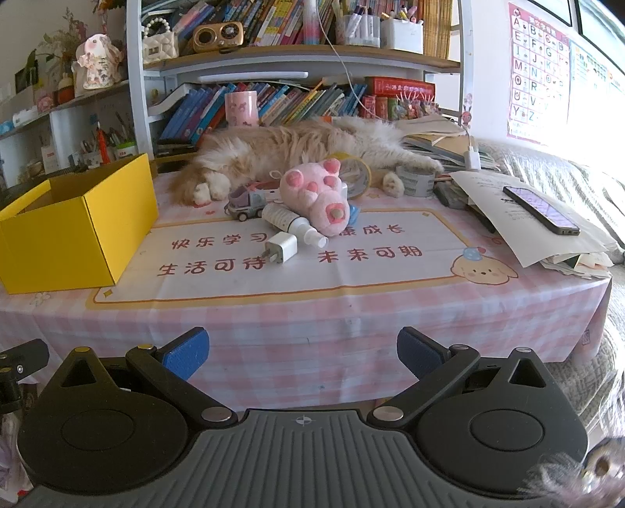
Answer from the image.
[INFO] the pink plush paw at pixel (312, 197) to the phone at pixel (541, 209) dist: 37.3 cm
[INFO] the fluffy cat at pixel (297, 145) to the white spray bottle at pixel (293, 225) dist: 28.7 cm
[INFO] the tape roll at pixel (358, 172) to the white charger plug at pixel (281, 247) dist: 24.5 cm
[INFO] the small toy truck at pixel (246, 203) to pixel (475, 135) dist: 108.5 cm
[INFO] pixel (341, 115) to the open yellow cardboard box at pixel (74, 231) dist: 74.8 cm
[INFO] pixel (550, 206) to pixel (321, 304) dist: 44.3 cm
